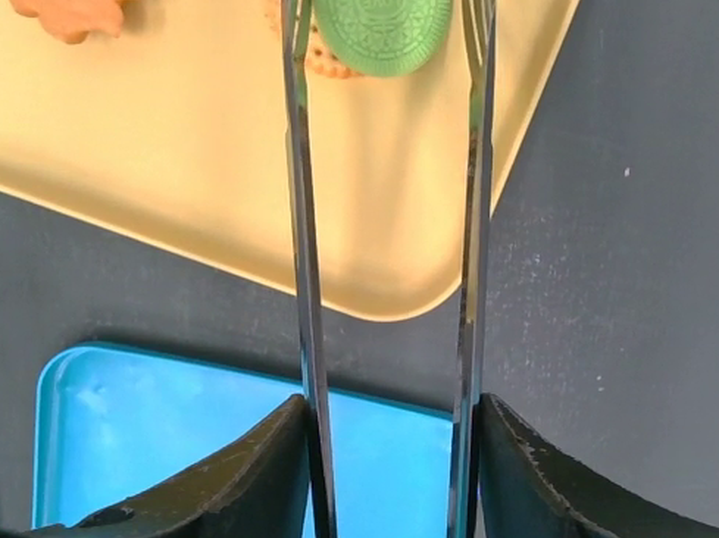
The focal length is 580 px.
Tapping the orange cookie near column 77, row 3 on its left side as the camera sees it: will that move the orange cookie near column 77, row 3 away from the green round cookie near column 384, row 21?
No.

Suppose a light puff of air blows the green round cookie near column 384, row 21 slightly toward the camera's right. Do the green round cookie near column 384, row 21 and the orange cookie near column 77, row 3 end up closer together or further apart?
Further apart.

